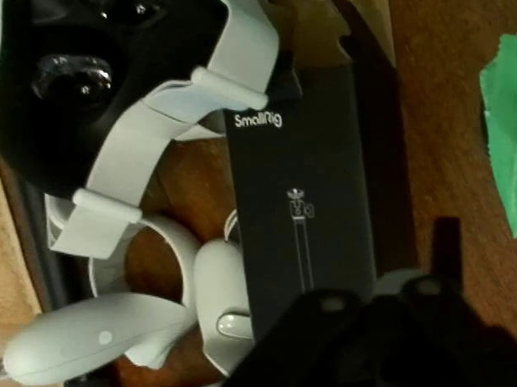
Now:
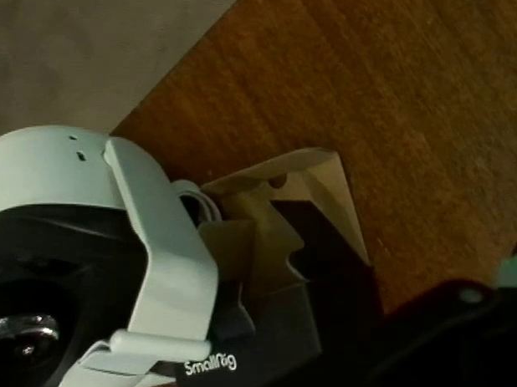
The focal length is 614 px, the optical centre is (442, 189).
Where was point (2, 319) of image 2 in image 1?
[64, 57]
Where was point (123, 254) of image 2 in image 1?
[195, 8]
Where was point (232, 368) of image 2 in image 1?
[277, 125]
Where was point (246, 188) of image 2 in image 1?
out of view
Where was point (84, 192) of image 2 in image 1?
out of view
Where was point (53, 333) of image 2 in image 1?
[107, 77]
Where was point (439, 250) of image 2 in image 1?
[458, 64]
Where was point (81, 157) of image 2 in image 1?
out of view
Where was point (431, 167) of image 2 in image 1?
out of view
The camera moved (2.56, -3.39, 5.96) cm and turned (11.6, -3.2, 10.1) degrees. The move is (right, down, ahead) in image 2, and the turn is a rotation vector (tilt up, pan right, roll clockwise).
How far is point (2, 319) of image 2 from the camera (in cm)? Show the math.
In image 1: (64, 57)
Lens distortion: small
Corrected for the turn = (64, 57) rotated by (-11.6, 3.2, -10.1) degrees = (108, 247)
Parallax in x = 108 - 2 = 106 px
Pixels from centre = 108 - 442 = -334 px
Depth = (focal length * move right - pixels from centre * move ahead) / parallax = (614 * 2.56 - (-334) * 5.96) / 106 = (1571.84 - (-1990.64)) / 106 = 3562.48 / 106 = 33.6 cm
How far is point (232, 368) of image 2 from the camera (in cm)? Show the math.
In image 1: (277, 125)
Lens distortion: small
Corrected for the turn = (277, 125) rotated by (-11.6, 3.2, -10.1) degrees = (315, 276)
Parallax in y = 276 - 368 = -92 px
Pixels from centre = 276 - 189 = 87 px
Depth = (focal length * move down - pixels from centre * move ahead) / parallax = (614 * (-3.39) - 87 * 5.96) / (-92) = (-2081.46 - 518.52) / (-92) = -2599.98 / (-92) = 28.3 cm
